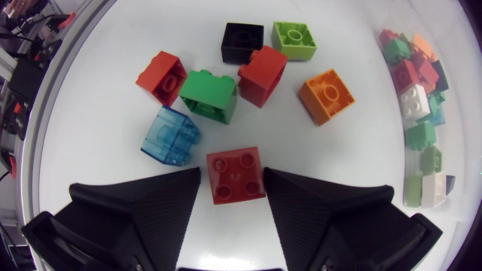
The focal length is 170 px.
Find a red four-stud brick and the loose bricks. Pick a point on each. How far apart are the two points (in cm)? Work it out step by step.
Red four-stud brick: at (236, 175), depth ~ 9.9 cm
Loose bricks: at (208, 95), depth ~ 9.8 cm
Offset across the image ~ 5.0 cm
Depth offset = 9.9 - 9.8 = 0.1 cm
Straight-line distance = sqrt(offset across the image**2 + depth offset**2) = sqrt(5.0**2 + 0.1**2) = 5.0 cm
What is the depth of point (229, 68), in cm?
14.0
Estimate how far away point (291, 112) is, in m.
0.13
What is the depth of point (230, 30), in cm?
12.6
